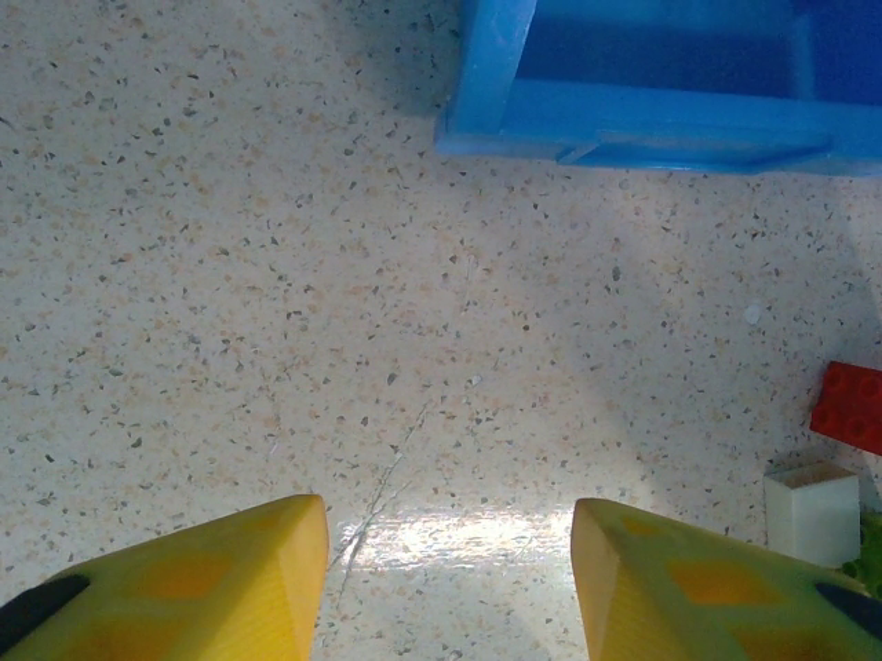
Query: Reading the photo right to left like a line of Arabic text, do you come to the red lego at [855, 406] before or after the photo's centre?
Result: before
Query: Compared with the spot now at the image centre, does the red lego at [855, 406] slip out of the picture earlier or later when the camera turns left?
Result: earlier
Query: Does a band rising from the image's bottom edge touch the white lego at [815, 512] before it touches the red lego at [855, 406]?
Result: yes
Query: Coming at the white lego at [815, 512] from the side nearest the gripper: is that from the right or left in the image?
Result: left
